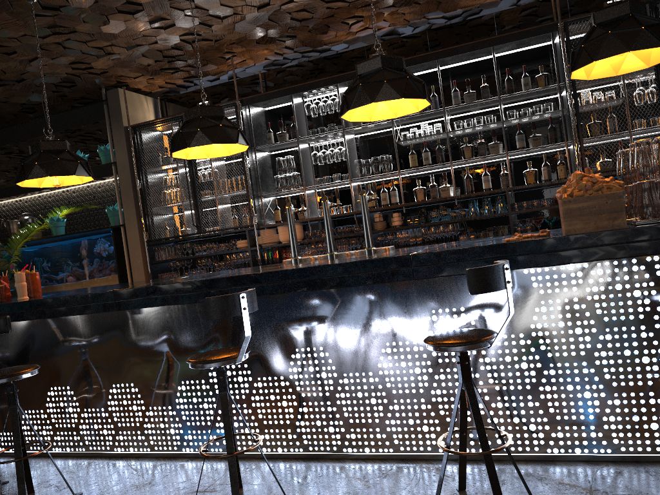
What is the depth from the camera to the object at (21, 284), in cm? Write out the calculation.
Edges: (18, 271), (23, 300)
Real size across the view ≈ 23.2 cm
Apparent size = √((23 - 18)² + (300 - 271)²) = 29 px
Focal length ≈ 570 px
Distance from the camera = focal length × real size / apparent size = 570 × 23.2 / 29 = 456.0 cm
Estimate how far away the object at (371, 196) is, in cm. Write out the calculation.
Edges: (370, 183), (373, 208)
Real size across the view ≈ 28.1 cm
Apparent size = √((373 - 370)² + (208 - 183)²) = 25 px
Distance from the camera = focal length × real size / apparent size = 570 × 28.1 / 25 = 640.7 cm
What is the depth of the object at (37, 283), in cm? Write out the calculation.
Edges: (34, 266), (40, 298)
Real size across the view ≈ 27.2 cm
Apparent size = √((40 - 34)² + (298 - 266)²) = 33 px
Distance from the camera = focal length × real size / apparent size = 570 × 27.2 / 33 = 469.8 cm
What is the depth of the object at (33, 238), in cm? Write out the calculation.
Edges: (10, 234), (42, 236)
Real size across the view ≈ 47.2 cm
Apparent size = √((42 - 10)² + (236 - 234)²) = 32 px
Distance from the camera = focal length × real size / apparent size = 570 × 47.2 / 32 = 840.8 cm
